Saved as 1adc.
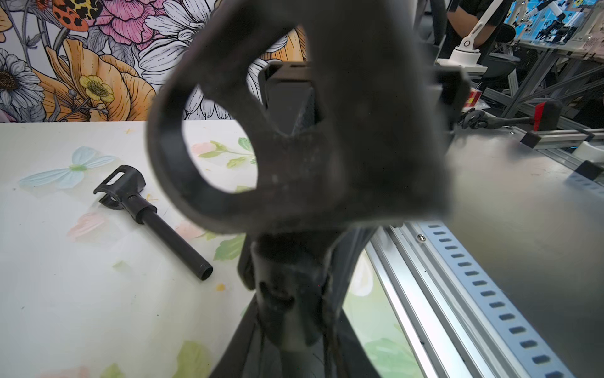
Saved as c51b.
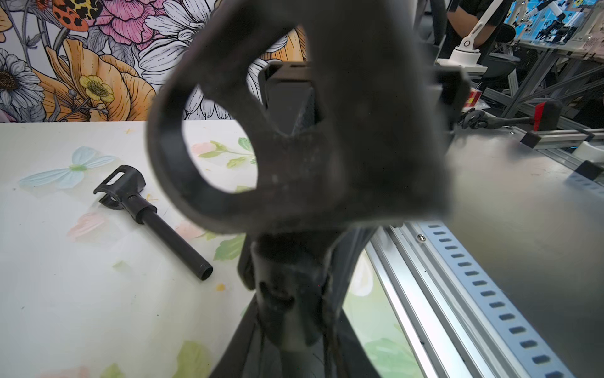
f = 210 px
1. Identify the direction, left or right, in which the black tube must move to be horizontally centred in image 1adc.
Right.
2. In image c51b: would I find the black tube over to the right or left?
Left.
